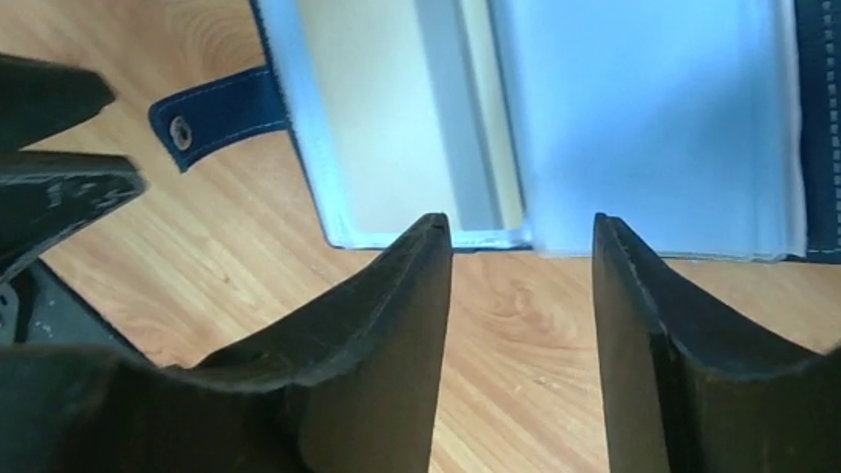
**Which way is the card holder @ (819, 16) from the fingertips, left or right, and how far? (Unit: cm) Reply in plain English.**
6.8 centimeters right, more or less.

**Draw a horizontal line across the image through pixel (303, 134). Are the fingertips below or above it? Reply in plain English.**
In the image, the fingertips are below pixel (303, 134).

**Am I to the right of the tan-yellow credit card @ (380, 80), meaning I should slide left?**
Yes.

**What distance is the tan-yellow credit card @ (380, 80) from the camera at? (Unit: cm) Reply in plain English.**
The camera is 18.2 centimeters from the tan-yellow credit card @ (380, 80).

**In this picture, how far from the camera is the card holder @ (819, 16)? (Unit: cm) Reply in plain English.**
13.7 centimeters.

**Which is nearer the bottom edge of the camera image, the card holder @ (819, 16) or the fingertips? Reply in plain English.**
The fingertips are closer to the bottom edge than the card holder @ (819, 16).

